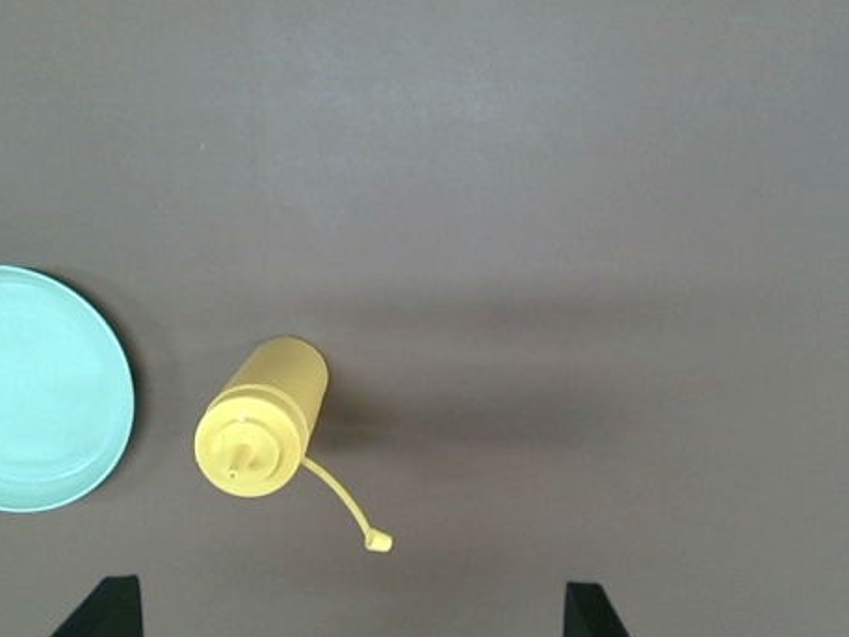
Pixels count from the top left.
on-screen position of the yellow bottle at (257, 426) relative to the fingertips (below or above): above
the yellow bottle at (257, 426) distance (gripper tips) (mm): 253
